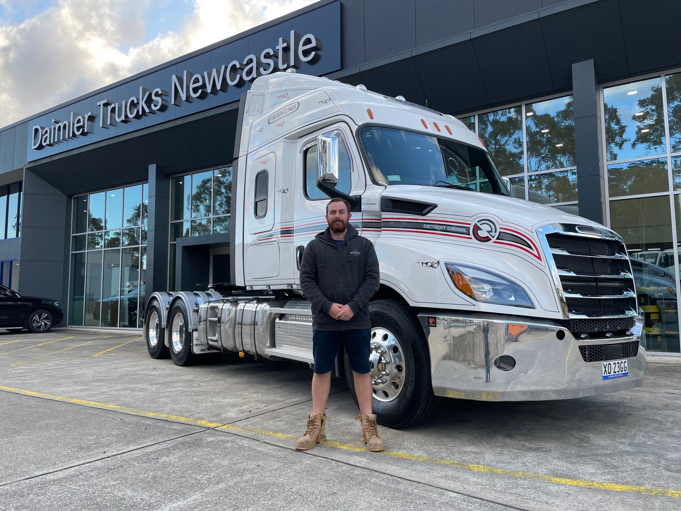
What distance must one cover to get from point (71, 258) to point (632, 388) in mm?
22368

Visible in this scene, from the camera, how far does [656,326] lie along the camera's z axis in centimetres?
984

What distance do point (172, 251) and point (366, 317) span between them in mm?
15307

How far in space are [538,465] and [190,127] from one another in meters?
14.3

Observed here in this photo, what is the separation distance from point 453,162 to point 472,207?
1356 millimetres

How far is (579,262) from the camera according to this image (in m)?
4.18

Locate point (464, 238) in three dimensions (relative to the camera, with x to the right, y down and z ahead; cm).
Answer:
(102, -14, 427)

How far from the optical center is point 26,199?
21219mm

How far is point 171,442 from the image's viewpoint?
4.12 meters

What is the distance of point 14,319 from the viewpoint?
16562mm

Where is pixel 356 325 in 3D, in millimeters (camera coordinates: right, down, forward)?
(123, 544, 4051)

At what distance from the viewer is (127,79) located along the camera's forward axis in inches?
685

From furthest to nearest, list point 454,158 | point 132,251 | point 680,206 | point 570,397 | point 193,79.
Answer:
point 132,251 → point 193,79 → point 680,206 → point 454,158 → point 570,397

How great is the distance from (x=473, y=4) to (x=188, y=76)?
28.1 feet

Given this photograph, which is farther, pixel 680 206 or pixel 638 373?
pixel 680 206

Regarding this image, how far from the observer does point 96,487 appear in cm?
318

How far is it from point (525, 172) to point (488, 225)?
25.8 ft

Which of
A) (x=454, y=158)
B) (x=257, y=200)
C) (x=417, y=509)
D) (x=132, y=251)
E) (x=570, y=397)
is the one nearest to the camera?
(x=417, y=509)

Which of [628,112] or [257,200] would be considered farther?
[628,112]

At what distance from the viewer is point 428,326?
4.22 metres

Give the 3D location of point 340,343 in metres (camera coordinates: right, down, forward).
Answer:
(0.00, 0.73, 4.29)

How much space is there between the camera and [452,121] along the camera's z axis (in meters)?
6.26

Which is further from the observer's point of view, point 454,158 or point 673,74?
point 673,74
